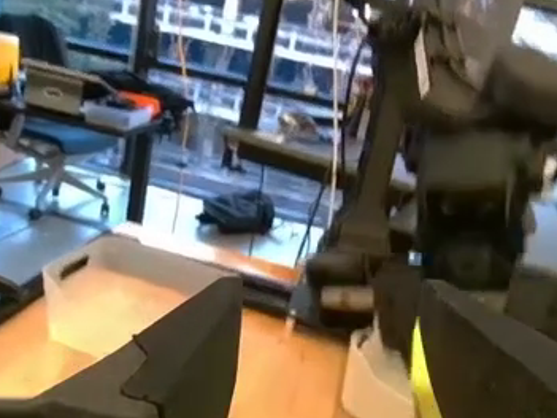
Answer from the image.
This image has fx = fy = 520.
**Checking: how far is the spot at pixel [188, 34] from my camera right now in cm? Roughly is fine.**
It's about 344 centimeters away.

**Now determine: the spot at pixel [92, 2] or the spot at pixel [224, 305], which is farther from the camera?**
Looks like the spot at pixel [92, 2].

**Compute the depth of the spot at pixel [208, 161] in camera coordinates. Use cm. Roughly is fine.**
It's 352 centimeters away.

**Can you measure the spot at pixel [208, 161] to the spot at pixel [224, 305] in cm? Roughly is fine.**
Looks like 348 centimeters.

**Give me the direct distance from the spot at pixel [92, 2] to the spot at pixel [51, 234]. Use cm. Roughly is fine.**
I get 166 centimeters.

